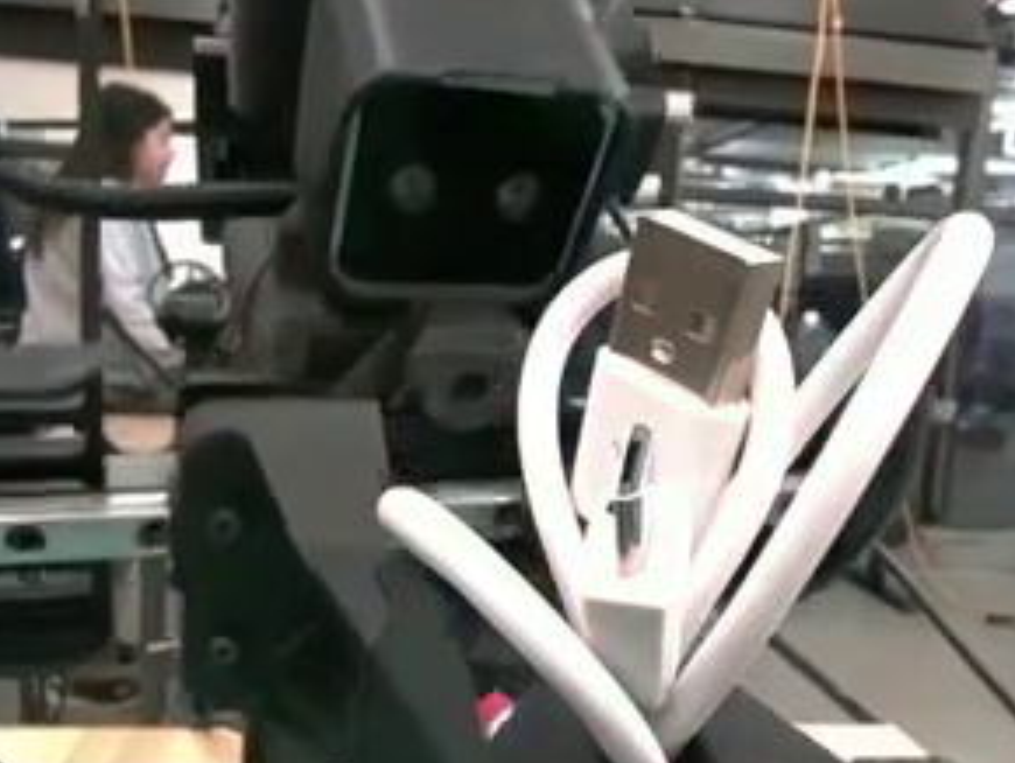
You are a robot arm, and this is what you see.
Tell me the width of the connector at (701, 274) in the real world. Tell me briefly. The connector at (701, 274): about 13 millimeters.
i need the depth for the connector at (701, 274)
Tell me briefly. Maybe 100 millimeters.
